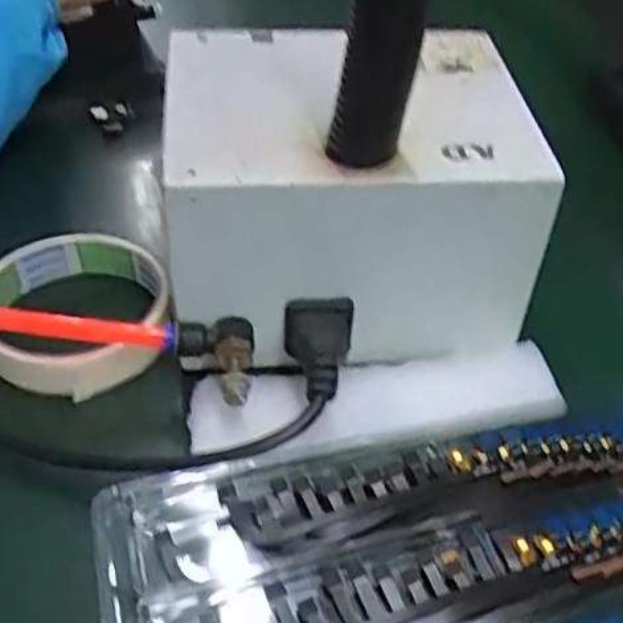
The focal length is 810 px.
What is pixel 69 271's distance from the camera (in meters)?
0.404

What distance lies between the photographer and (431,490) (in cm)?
30.7

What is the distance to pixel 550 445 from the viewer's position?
32.5cm

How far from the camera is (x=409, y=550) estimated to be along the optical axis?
0.947ft

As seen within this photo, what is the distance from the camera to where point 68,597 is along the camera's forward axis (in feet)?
1.175

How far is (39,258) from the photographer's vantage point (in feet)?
1.288

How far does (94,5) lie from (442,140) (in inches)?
11.69

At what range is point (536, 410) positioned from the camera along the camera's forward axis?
341 mm

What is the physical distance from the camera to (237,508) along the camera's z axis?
305 mm

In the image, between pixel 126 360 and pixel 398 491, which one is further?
pixel 126 360

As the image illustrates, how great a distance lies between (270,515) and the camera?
30.2 centimetres

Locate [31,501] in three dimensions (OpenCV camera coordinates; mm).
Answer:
(-118, 80, 343)

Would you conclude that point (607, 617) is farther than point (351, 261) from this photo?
No

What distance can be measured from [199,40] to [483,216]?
14.3 centimetres

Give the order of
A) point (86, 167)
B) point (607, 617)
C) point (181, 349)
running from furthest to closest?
1. point (86, 167)
2. point (181, 349)
3. point (607, 617)

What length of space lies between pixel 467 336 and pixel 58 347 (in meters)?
0.173

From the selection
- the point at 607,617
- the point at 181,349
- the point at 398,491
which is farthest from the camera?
the point at 181,349

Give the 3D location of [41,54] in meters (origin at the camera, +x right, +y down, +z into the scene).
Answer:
(-0.141, -0.134, 0.429)

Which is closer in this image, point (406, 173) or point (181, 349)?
point (406, 173)

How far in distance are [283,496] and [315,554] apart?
1.04 inches

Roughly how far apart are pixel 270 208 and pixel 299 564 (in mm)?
127

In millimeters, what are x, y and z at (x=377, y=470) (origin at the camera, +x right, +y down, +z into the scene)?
(26, 62, 313)

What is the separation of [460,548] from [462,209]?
0.126 metres
